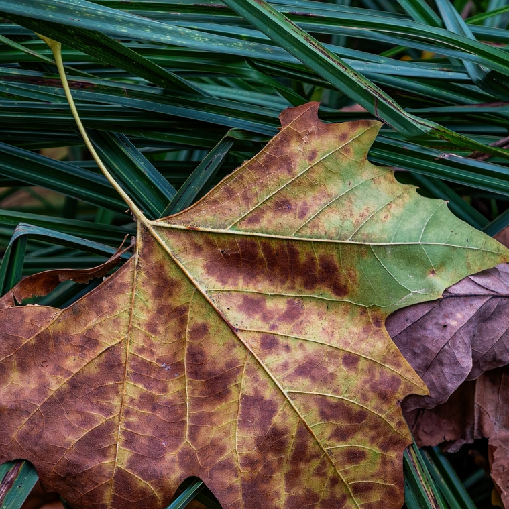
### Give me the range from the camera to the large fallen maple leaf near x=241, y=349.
Approximately 24.5 cm.

